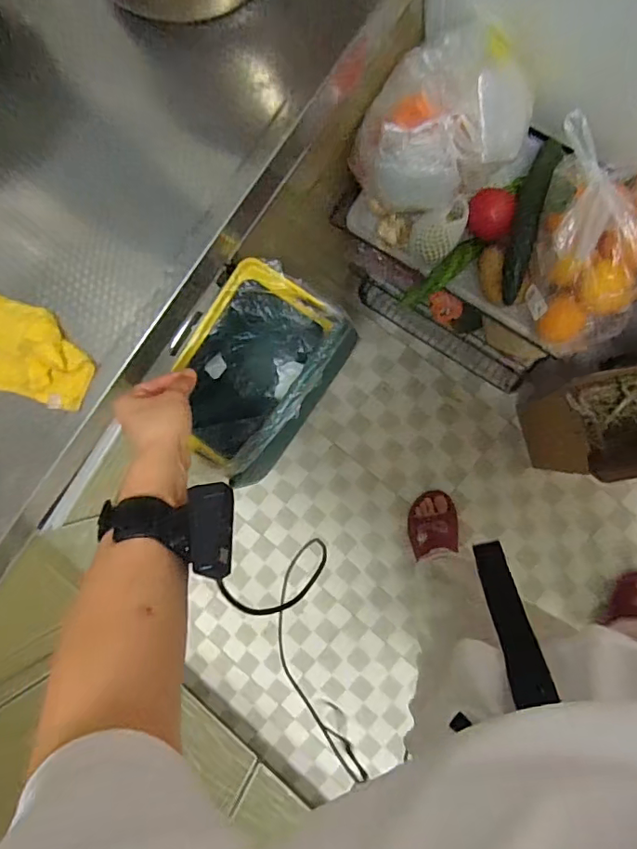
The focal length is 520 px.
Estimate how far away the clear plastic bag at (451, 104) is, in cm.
63.5
